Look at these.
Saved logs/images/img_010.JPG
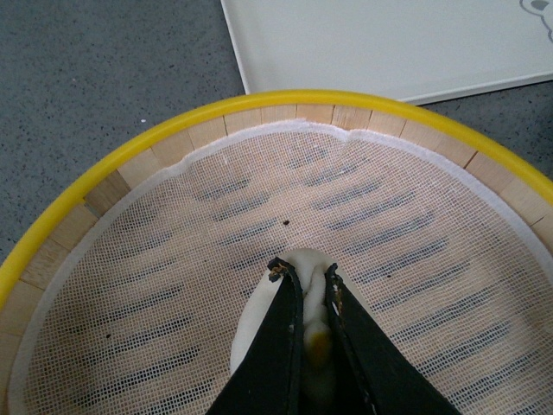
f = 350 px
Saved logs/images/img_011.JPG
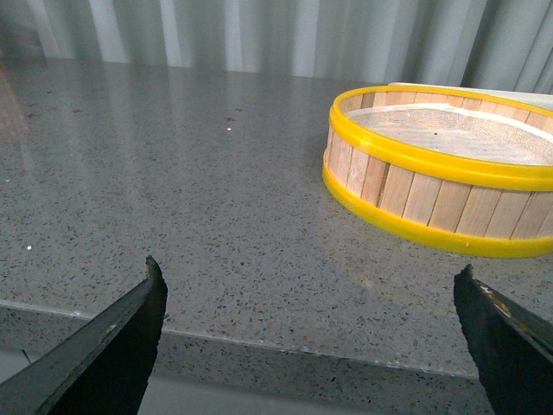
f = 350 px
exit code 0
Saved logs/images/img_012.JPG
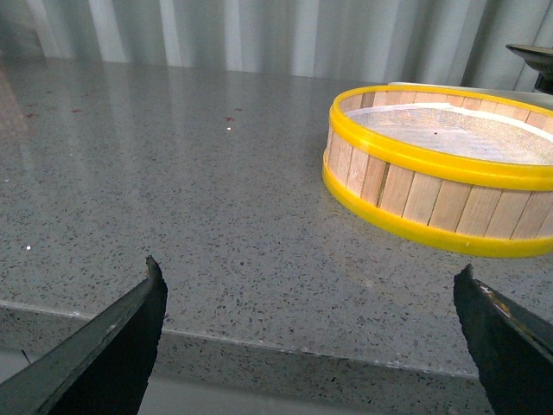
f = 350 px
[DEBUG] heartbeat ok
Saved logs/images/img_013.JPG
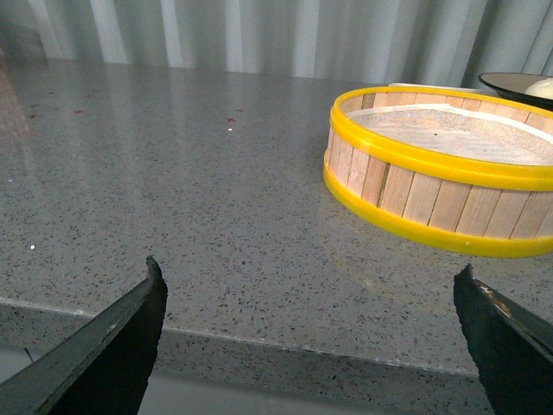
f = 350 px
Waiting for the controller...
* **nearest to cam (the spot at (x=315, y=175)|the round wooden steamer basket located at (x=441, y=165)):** round wooden steamer basket located at (x=441, y=165)
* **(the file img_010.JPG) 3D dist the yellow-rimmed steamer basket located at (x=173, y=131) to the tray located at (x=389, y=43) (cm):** 21.4
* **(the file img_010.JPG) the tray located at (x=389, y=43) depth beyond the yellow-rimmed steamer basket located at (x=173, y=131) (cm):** 13.0
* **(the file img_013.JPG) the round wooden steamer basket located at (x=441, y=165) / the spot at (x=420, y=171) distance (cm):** 1.3
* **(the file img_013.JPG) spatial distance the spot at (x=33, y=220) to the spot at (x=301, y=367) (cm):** 22.0
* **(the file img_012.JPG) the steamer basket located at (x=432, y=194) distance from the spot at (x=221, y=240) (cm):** 14.4
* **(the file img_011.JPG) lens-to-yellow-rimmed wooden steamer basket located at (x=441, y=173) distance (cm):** 21.5
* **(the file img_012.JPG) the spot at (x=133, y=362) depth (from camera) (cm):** 8.0
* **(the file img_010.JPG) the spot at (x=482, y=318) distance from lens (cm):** 13.9
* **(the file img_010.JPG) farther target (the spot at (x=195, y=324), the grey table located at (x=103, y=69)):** grey table located at (x=103, y=69)
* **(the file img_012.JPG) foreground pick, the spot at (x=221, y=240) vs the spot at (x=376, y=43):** spot at (x=221, y=240)
